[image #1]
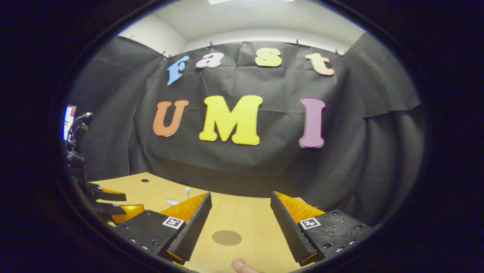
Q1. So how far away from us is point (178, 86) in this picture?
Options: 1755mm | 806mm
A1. 806mm

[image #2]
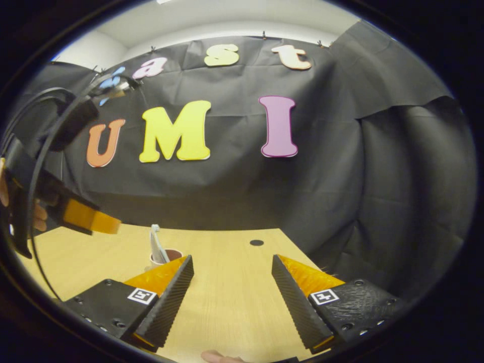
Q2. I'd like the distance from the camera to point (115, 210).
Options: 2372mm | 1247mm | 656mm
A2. 656mm

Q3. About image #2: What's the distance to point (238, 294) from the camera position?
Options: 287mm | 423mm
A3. 287mm

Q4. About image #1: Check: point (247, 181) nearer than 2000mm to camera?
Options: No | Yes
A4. Yes

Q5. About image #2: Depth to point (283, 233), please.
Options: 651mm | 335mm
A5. 651mm

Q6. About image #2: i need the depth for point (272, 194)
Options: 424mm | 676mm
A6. 676mm

